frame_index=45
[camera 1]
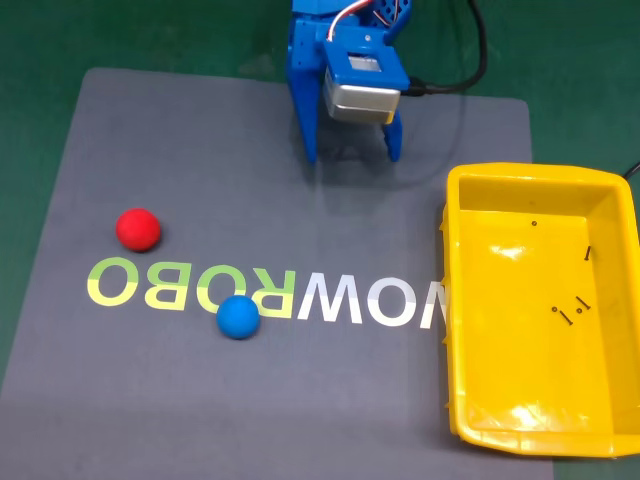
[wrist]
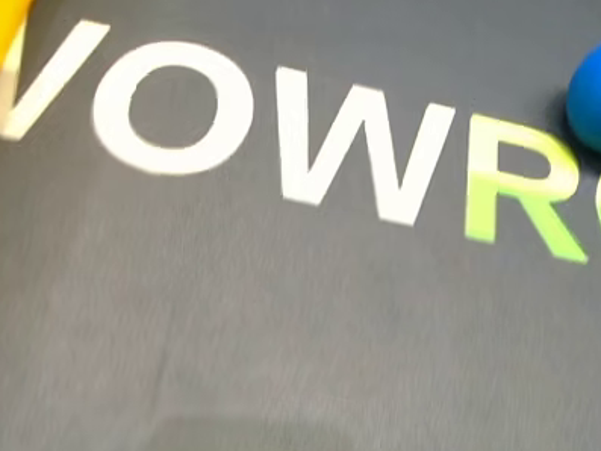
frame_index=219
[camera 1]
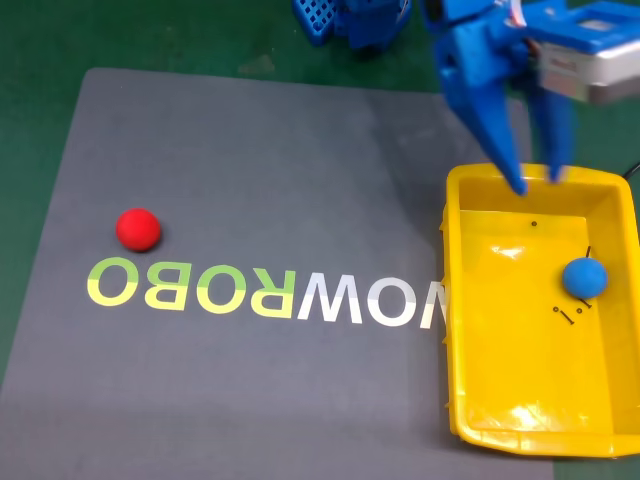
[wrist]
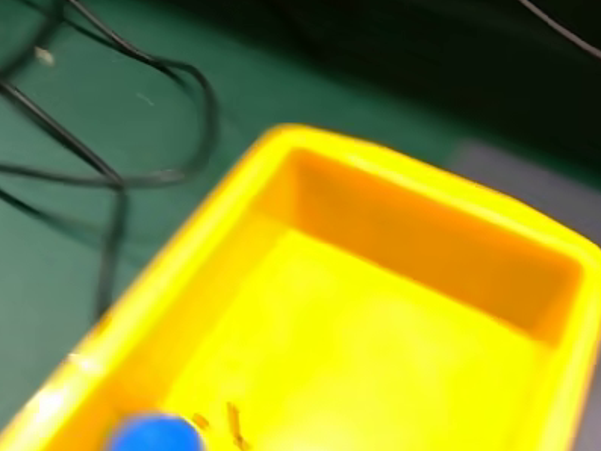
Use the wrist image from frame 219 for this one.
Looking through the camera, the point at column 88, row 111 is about 329 mm away.
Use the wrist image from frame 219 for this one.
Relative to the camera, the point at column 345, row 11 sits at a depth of 401 mm.
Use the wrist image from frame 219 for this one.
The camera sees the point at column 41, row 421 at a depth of 167 mm.
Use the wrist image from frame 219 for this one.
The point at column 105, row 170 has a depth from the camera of 298 mm.
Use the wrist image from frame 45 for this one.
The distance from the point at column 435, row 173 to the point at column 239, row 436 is 91 mm.
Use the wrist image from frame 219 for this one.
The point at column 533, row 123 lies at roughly 324 mm from the camera.
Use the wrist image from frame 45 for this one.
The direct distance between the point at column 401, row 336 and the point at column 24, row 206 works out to 98 mm.
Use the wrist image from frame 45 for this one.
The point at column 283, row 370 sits 121 mm from the camera.
